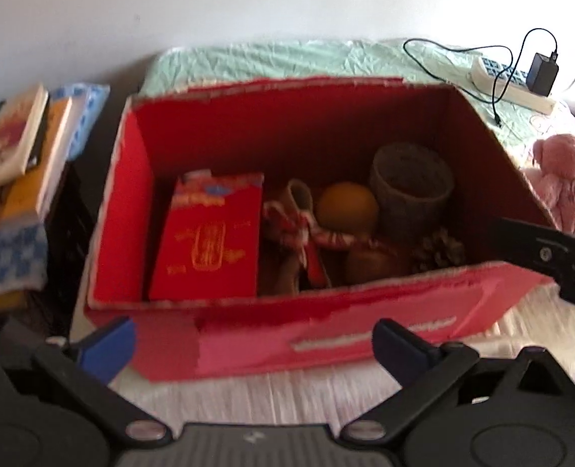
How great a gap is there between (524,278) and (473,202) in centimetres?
11.0

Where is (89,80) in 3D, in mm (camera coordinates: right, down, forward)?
(-385, -303, 618)

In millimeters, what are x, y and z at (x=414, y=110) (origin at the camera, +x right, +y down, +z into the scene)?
(122, -116, 330)

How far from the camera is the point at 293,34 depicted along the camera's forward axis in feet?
2.03

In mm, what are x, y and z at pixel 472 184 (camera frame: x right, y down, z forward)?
(169, -44, 309)

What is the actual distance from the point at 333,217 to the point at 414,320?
0.12m

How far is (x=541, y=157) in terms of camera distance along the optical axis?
32.2 centimetres

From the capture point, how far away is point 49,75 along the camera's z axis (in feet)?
1.92

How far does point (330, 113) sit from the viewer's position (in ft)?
1.06

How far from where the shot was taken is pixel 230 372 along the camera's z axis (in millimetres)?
260

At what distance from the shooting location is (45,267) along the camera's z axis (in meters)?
0.35

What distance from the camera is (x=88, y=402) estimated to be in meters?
0.06

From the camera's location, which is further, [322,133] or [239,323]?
[322,133]

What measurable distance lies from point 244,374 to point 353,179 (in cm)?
23.1

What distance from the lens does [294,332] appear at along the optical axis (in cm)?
21.0

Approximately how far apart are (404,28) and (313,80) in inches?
18.49

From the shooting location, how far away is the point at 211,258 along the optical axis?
28.7cm

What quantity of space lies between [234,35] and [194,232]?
0.47 meters

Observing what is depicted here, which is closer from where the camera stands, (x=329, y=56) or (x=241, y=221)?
(x=241, y=221)

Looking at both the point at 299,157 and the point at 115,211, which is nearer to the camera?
the point at 115,211

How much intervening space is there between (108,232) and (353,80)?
229mm

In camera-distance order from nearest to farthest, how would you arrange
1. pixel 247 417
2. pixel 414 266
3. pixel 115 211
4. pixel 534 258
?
pixel 534 258, pixel 115 211, pixel 247 417, pixel 414 266

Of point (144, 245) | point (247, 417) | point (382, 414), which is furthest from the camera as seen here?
point (144, 245)
